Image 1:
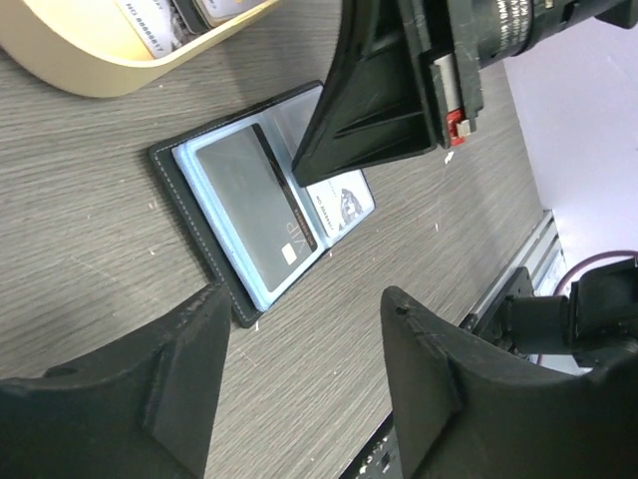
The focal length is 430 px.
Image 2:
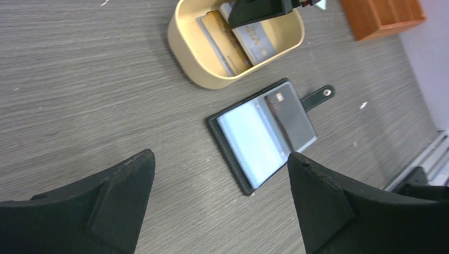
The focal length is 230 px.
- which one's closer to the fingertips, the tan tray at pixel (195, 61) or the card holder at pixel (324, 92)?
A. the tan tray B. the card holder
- A
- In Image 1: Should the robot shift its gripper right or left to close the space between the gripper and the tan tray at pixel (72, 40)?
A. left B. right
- A
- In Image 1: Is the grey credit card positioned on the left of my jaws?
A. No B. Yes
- B
